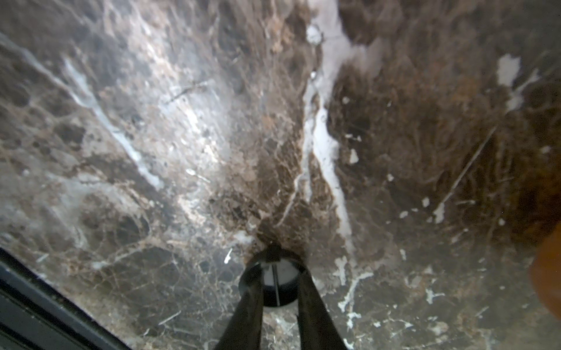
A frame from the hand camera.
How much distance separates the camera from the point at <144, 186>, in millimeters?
Roughly 80 mm.

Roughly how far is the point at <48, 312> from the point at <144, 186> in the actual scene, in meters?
Best guess: 0.10 m.

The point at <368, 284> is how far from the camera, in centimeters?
11 cm from the camera.

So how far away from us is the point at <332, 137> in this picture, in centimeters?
Approximately 7 cm.

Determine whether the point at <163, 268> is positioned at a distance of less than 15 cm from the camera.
yes

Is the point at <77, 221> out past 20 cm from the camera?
no

